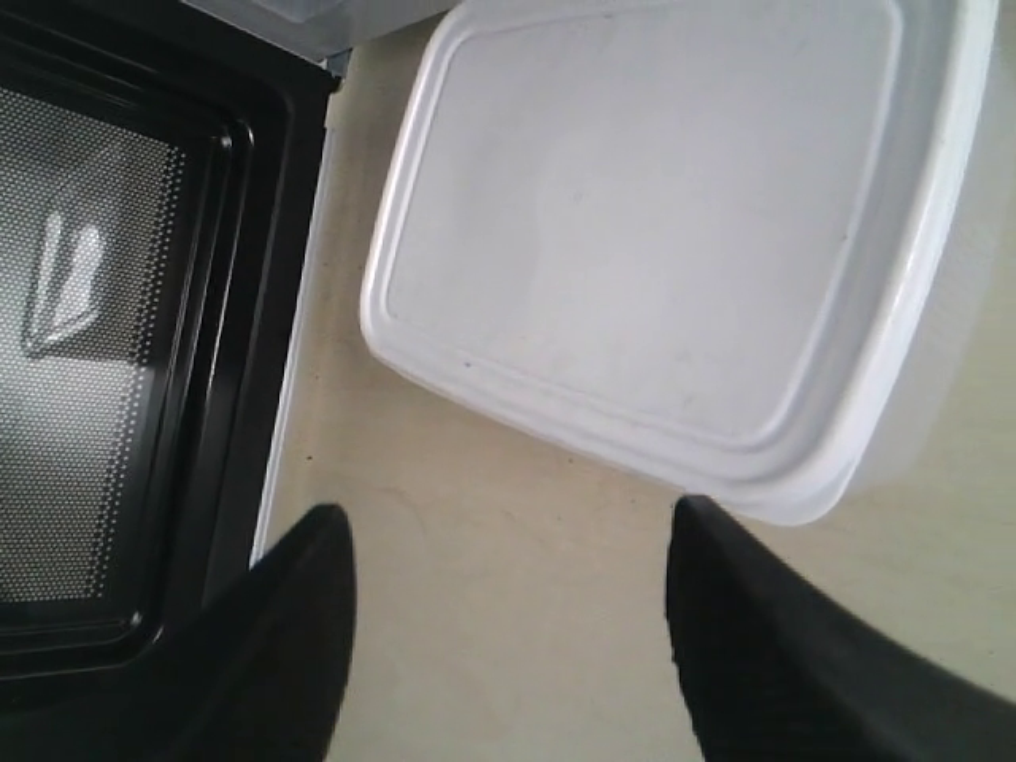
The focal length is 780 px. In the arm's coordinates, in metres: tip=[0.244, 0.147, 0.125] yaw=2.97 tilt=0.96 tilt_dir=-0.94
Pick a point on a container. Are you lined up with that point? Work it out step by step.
Container: at (650, 240)
Spot straight below the gripper: (854, 560)
Gap right in the image ≈ -0.024 m
Gap up in the image ≈ 0.082 m
Image right, in the arm's axes = (cos(yaw), sin(yaw)) = (cos(2.97), sin(2.97)) = (-0.985, 0.171)
Image up, in the arm's axes = (-sin(yaw), cos(yaw)) = (-0.171, -0.985)
Move = gap right * image right + gap up * image up = -0.024 * (-0.985, 0.171) + 0.082 * (-0.171, -0.985) = (0.010, -0.085) m
Target = tip + move = (0.244, 0.147) + (0.010, -0.085) = (0.254, 0.062) m
Distance to move = sqrt(0.010^2 + (-0.085)^2) = 0.086 m
Lined up (within 0.02 m)? 0.086 >= 0.02, so no
